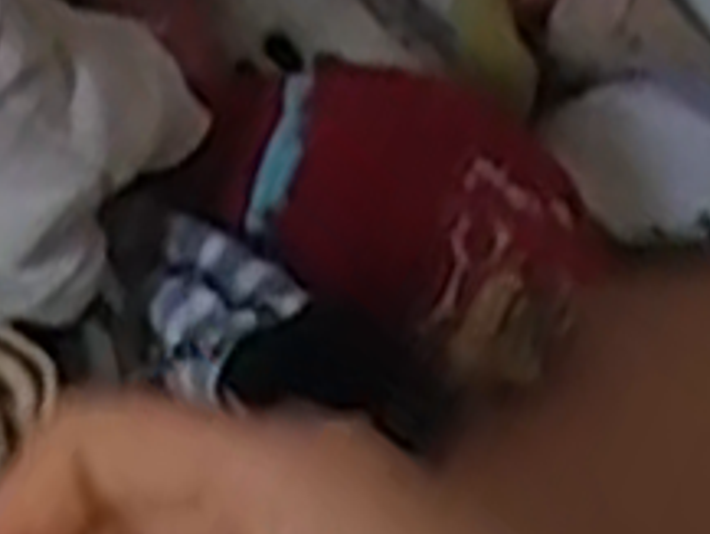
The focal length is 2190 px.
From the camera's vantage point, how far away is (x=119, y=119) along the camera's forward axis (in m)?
0.425

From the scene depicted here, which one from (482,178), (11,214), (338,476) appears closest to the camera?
(338,476)

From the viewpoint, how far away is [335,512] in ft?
1.072

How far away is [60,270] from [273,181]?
0.194ft

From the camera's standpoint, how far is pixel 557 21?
573 mm

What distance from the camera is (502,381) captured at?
1.623 ft

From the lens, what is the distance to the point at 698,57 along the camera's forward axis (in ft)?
1.870

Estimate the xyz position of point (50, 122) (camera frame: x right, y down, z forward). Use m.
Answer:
(-0.058, -0.027, 0.415)

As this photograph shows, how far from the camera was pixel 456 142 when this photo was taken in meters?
0.473

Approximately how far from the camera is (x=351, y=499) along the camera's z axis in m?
0.328

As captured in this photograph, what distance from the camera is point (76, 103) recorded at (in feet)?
1.378

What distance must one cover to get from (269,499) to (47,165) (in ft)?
0.353

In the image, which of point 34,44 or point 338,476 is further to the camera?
point 34,44

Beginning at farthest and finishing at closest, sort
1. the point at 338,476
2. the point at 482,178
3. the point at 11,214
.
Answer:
the point at 482,178
the point at 11,214
the point at 338,476

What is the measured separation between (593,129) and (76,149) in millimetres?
178

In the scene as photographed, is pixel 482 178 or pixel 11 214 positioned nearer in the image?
pixel 11 214

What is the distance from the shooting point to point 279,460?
333mm

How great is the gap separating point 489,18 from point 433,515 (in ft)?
0.814

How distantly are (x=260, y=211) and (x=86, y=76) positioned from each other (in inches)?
2.70

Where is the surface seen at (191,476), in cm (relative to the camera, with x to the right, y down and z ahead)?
(-2.5, 3.2, 34.0)

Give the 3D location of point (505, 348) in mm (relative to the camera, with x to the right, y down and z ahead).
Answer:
(33, 18, 485)

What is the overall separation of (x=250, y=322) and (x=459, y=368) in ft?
0.173
